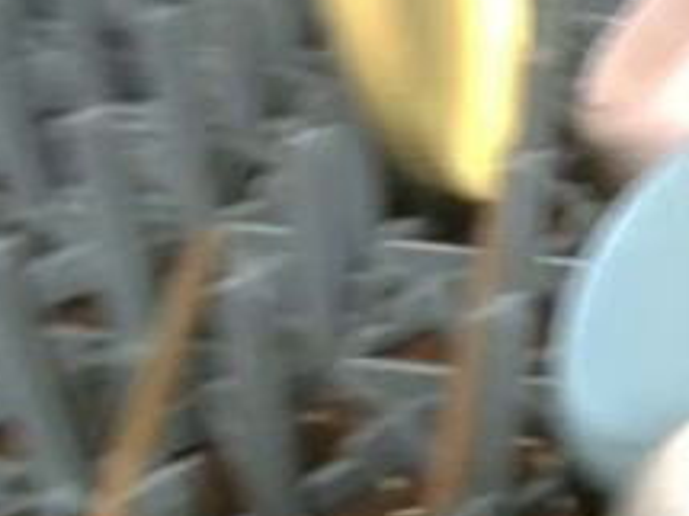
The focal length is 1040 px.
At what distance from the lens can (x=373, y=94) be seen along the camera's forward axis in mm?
279

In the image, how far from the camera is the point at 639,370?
216 mm

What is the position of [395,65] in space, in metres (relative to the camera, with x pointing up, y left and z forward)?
(0.048, -0.014, 0.271)

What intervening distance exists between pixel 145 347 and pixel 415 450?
0.275ft

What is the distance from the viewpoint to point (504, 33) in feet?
1.26

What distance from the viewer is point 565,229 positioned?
34.9 centimetres

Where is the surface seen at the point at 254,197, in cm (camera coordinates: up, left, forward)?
(2.0, 2.7, 36.9)

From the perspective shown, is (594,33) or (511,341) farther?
(594,33)

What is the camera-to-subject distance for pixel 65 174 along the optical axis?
0.38 metres

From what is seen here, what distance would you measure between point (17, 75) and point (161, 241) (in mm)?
62

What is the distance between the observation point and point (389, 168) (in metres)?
0.38

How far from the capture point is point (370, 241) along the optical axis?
1.129 ft

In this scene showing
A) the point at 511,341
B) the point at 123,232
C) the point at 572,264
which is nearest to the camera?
the point at 511,341

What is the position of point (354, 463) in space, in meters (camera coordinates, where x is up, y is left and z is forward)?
(-0.054, -0.003, 0.280)

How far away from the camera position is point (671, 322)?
0.21 meters

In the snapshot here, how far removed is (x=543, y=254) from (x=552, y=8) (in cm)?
11.2

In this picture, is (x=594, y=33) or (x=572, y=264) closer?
(x=572, y=264)

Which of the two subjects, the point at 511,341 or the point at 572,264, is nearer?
the point at 511,341

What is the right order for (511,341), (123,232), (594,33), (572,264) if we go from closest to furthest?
(511,341) < (123,232) < (572,264) < (594,33)

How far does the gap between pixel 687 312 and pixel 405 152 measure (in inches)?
4.35

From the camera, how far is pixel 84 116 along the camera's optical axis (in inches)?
10.63

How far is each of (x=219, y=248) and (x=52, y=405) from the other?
0.10 m

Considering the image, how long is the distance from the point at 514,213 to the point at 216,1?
0.14 metres
